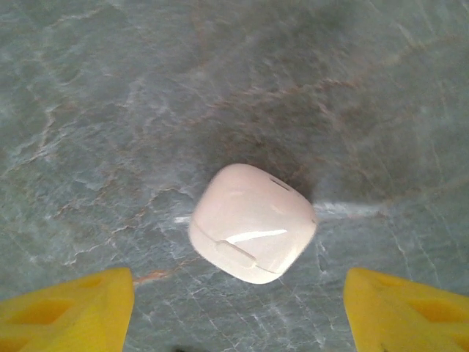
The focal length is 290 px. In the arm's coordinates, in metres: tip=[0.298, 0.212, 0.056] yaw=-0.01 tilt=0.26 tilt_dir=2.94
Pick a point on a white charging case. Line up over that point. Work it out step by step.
White charging case: at (253, 224)
Where the gripper would land: (250, 248)
Gap right in the picture: about 0.001 m
Gap up in the picture: about 0.010 m
Picture right, in the arm's axes = (cos(yaw), sin(yaw)) = (cos(-0.01), sin(-0.01)) = (1.000, -0.010)
Picture up, in the arm's axes = (-sin(yaw), cos(yaw)) = (0.010, 1.000)
Move = gap right * picture right + gap up * picture up = 0.001 * (1.000, -0.010) + 0.010 * (0.010, 1.000) = (0.001, 0.010) m
Goal = tip + move = (0.298, 0.212) + (0.001, 0.010) = (0.299, 0.222) m
Length of the move = sqrt(0.001^2 + 0.010^2) = 0.010 m
Lined up before the move (within 0.02 m)? 0.010 < 0.02, so yes
